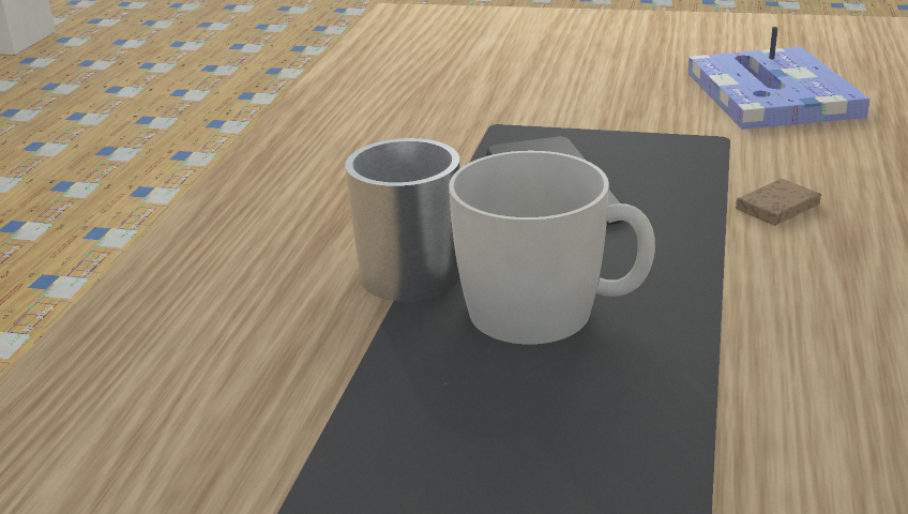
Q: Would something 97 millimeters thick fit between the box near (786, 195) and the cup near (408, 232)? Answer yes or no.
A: yes
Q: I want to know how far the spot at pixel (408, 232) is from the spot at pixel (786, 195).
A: 291 millimeters
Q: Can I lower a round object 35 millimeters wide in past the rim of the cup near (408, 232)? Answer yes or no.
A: yes
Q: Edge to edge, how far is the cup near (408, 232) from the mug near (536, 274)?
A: 8 millimeters
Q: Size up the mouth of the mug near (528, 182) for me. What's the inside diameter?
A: 87 millimeters
